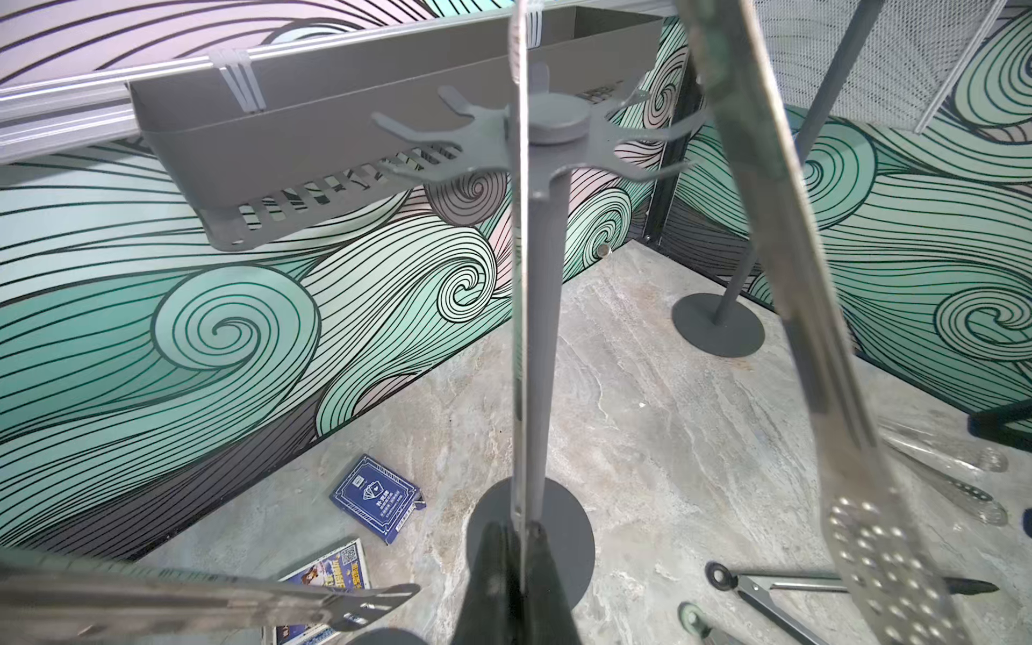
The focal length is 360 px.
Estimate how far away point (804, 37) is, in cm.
44.0
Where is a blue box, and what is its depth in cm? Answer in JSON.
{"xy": [374, 493], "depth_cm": 42.6}
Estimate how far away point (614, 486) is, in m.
0.442
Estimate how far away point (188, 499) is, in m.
0.438
